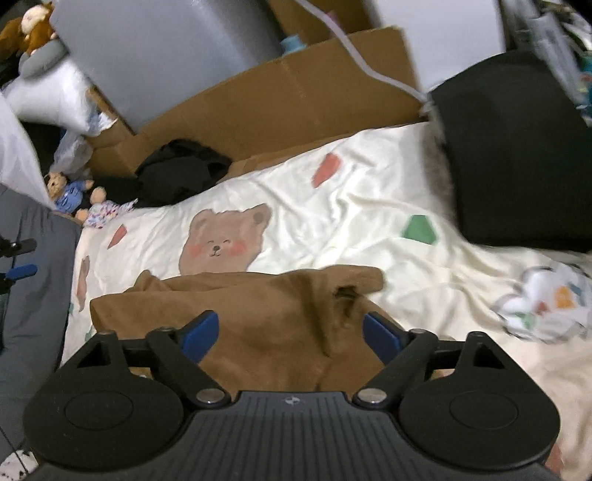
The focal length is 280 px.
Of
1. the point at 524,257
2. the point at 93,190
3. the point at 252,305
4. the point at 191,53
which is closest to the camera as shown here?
the point at 524,257

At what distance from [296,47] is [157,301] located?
585 mm

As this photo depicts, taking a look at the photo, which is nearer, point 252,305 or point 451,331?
point 451,331

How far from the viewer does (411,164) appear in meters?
0.42

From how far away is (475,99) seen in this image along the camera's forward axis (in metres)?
0.28

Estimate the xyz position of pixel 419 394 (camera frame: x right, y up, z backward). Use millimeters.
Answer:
(30, -34, -54)

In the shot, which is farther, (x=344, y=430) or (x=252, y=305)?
(x=252, y=305)

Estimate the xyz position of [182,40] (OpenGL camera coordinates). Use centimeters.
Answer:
(-26.6, 50.3, -47.0)

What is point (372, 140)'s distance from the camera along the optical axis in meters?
0.48

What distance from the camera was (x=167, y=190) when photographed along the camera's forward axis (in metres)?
0.66

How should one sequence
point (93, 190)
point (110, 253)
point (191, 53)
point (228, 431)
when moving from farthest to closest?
point (93, 190)
point (110, 253)
point (191, 53)
point (228, 431)

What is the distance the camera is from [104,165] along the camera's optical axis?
2.564ft

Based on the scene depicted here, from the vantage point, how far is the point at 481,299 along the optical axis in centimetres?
26.6

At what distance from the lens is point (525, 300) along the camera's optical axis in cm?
23.4

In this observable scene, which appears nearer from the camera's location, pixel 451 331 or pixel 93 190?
pixel 451 331

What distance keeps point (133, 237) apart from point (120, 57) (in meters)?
0.52

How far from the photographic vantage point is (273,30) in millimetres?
631

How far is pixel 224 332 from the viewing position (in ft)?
1.22

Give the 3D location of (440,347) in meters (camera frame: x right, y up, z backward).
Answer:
(0.049, -0.032, -0.079)

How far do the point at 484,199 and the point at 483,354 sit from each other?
0.28 meters

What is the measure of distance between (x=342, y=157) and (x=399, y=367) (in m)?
0.49

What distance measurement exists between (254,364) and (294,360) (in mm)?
54

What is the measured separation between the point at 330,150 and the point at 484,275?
379 mm
